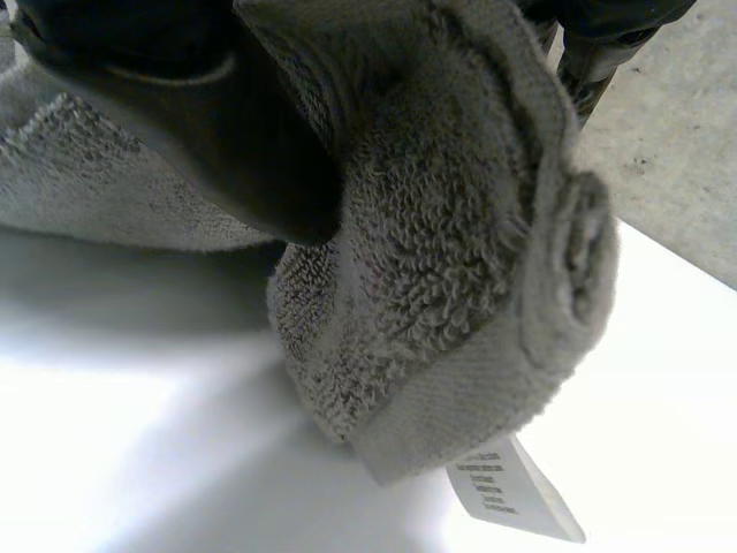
depth to pixel x=659, y=116: 0.58 m
farther from camera (pixel x=676, y=501 vs pixel x=683, y=153): pixel x=683, y=153
sensor-to-pixel x=677, y=27 distance: 0.55 m
pixel x=691, y=103 depth (from camera): 0.56 m
